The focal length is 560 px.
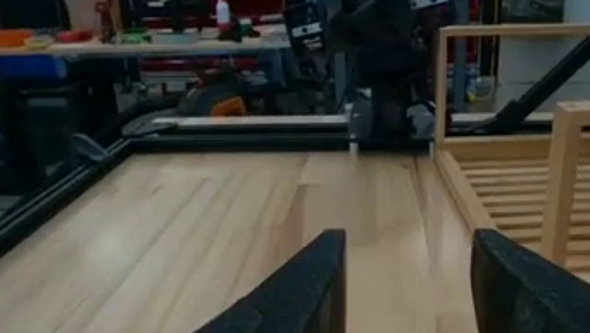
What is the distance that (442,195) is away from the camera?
603 mm

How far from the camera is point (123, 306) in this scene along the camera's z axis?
453 mm

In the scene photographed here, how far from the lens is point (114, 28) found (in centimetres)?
328.7

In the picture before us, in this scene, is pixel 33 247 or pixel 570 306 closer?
pixel 570 306

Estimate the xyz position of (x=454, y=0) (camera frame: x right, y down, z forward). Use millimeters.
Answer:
(168, -174, 571)

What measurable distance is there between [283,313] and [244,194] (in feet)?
1.90

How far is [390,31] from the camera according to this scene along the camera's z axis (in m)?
0.56

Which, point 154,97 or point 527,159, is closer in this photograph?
point 527,159

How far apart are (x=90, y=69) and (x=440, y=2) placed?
293.5cm

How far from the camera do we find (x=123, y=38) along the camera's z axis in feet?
10.22

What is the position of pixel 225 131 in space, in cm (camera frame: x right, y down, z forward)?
(-9.8, -5.0, 83.6)

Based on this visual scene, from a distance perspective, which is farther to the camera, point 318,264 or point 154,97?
point 154,97

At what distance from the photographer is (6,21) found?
3904mm

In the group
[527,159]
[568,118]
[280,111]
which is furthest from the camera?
[280,111]

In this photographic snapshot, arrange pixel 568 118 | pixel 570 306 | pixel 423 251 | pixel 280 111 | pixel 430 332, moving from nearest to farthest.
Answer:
pixel 570 306 → pixel 568 118 → pixel 430 332 → pixel 423 251 → pixel 280 111

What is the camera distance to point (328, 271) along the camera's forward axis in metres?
0.09

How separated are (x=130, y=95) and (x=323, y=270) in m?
3.77

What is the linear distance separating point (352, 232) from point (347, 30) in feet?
0.65

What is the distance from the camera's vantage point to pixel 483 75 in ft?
14.62

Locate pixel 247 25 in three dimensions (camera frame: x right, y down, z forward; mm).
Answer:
(-238, -744, 2994)

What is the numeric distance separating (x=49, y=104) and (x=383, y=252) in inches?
111.86

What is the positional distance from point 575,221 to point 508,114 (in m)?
0.27

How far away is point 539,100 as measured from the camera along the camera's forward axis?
724 millimetres
